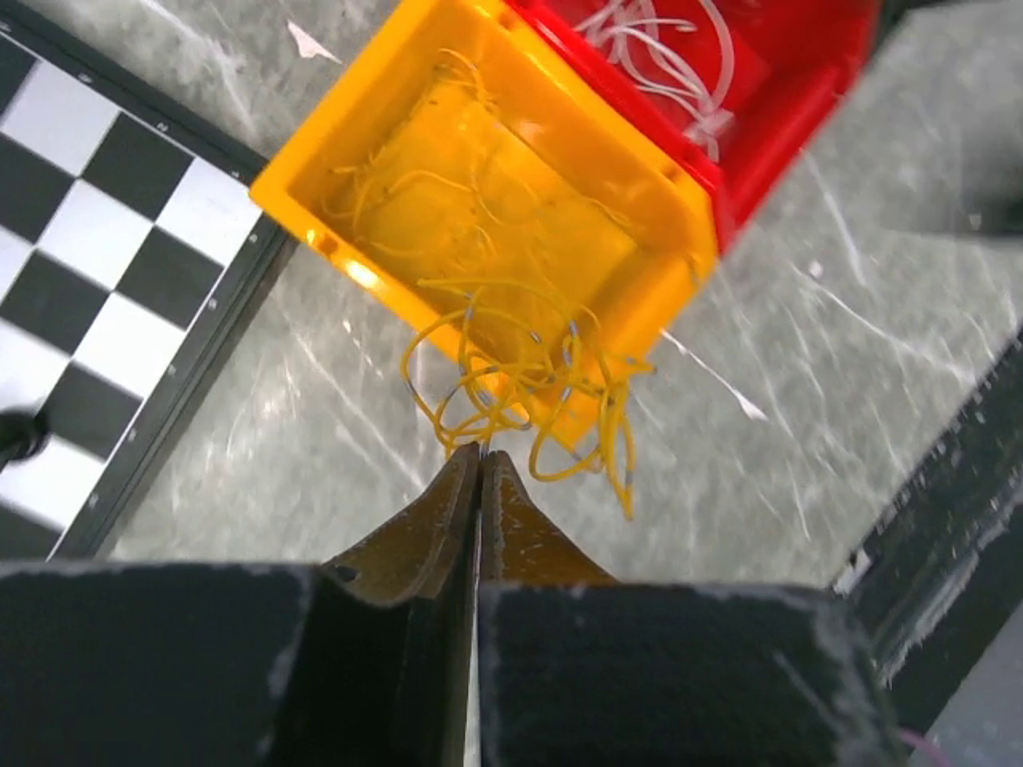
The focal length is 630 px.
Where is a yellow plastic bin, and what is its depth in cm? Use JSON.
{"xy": [566, 158], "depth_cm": 30.6}
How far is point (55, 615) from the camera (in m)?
0.032
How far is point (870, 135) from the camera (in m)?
0.353
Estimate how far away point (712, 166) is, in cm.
25.8
